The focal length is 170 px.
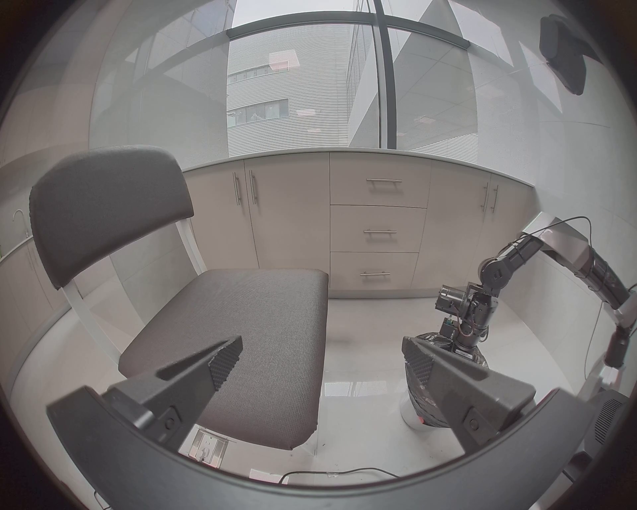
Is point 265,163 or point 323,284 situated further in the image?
point 265,163

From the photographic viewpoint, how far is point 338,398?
49.7 cm

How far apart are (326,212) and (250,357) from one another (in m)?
0.627

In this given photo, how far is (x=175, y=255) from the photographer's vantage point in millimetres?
721

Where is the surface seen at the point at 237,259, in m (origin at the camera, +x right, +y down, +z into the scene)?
(-0.432, 0.020, 0.865)

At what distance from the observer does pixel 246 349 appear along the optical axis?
0.747 ft

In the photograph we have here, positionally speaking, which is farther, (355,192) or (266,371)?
(355,192)

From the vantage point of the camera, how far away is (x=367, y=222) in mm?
739

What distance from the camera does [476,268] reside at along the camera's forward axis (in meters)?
0.794

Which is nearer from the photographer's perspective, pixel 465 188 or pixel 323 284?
pixel 323 284

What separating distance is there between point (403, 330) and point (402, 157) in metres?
0.788

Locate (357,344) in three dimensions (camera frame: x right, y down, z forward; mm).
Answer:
(173, 399, 708)

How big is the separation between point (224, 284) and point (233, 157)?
1.912 ft

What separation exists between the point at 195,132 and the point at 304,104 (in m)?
0.724

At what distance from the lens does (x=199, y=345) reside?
8.93 inches

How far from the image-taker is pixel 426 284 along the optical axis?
862 mm

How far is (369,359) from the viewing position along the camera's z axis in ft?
2.082

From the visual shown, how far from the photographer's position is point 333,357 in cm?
65.8

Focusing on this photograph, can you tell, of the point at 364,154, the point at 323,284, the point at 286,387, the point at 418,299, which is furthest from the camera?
the point at 418,299

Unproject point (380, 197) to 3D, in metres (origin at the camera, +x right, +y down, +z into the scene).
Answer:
(0.261, -0.249, 0.685)

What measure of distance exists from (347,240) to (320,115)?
0.905m

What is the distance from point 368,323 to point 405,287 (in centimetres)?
29.2

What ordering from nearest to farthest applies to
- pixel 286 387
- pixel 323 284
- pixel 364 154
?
1. pixel 286 387
2. pixel 323 284
3. pixel 364 154
